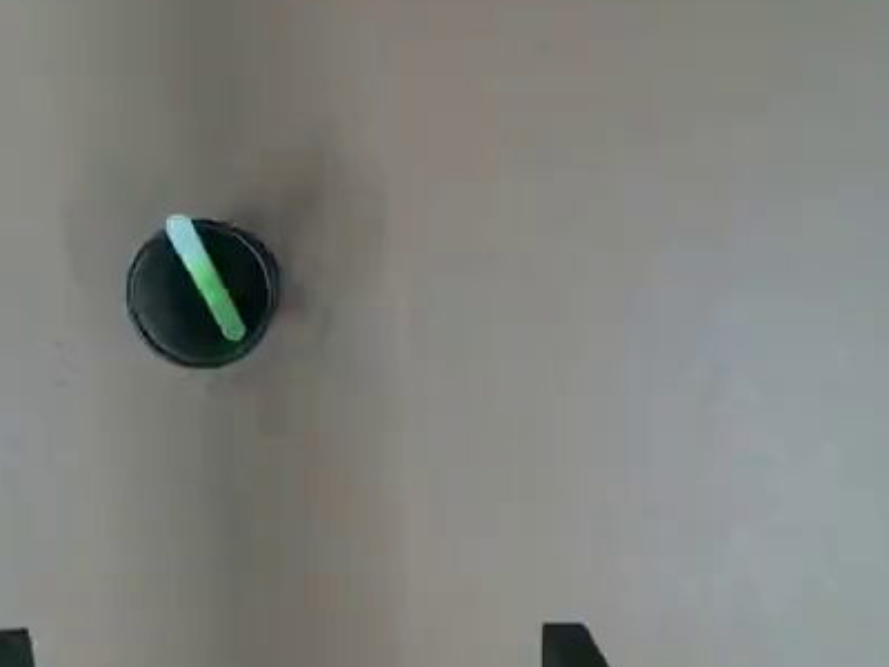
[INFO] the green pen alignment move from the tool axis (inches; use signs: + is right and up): -3, 3
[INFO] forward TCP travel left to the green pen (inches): 13
